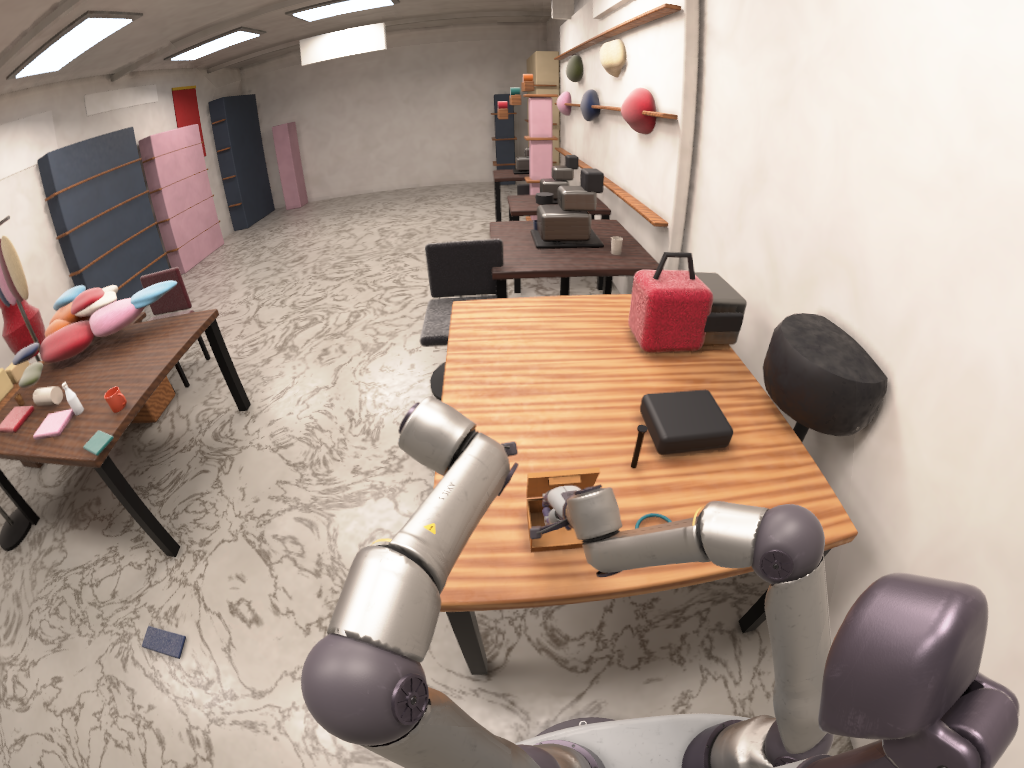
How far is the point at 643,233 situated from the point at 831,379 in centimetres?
222.4

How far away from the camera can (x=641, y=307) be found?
5.281 feet

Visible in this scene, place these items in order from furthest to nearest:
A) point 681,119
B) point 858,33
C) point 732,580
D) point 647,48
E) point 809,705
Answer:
point 647,48
point 681,119
point 732,580
point 858,33
point 809,705

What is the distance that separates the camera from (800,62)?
3.695 feet

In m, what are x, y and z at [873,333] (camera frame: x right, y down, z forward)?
(1.201, -0.168, 1.102)

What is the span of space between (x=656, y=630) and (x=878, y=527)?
92.1 centimetres

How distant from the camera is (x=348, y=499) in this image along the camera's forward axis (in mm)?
2038

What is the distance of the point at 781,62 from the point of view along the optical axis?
4.053 feet

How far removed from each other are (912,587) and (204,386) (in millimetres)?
3759

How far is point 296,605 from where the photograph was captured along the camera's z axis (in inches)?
61.14

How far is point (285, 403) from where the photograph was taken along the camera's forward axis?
8.730 ft

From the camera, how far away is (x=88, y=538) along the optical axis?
1.64 m

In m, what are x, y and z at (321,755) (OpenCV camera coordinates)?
(-0.676, 1.318, 1.052)

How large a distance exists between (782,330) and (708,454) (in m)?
0.50

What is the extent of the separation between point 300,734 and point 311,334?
2984 mm

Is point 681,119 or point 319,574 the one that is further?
point 681,119

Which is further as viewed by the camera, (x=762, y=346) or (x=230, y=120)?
(x=230, y=120)

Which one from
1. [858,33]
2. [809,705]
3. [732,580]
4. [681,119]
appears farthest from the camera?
[681,119]

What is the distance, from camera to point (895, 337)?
1.00 meters

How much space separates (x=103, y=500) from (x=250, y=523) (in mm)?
1310

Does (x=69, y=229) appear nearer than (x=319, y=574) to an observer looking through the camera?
No

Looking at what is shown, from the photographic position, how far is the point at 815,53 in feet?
3.37

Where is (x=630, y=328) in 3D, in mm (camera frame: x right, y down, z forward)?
(497, -233, 1782)
